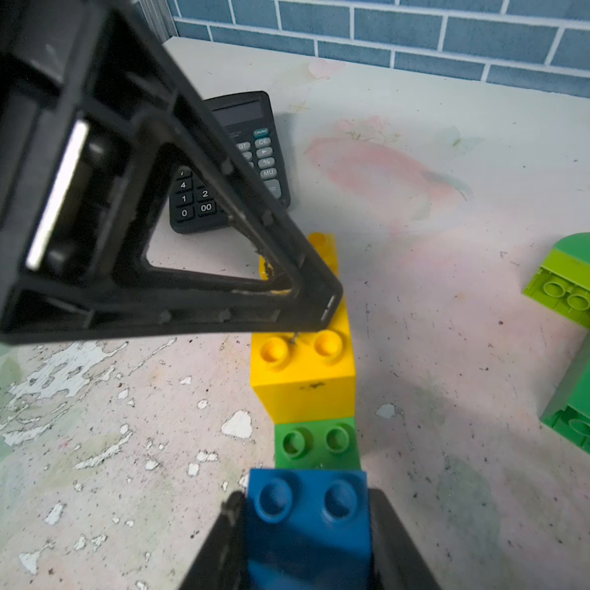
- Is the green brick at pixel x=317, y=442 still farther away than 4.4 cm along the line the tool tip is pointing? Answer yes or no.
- no
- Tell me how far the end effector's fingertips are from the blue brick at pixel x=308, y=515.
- 1.6 cm
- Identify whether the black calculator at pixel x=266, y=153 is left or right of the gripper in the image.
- left
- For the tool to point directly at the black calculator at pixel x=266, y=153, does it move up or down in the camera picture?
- up
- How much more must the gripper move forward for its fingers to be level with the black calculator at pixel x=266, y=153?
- 32.5 cm
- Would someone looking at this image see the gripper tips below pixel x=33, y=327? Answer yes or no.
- yes
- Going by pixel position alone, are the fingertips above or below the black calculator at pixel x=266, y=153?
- below
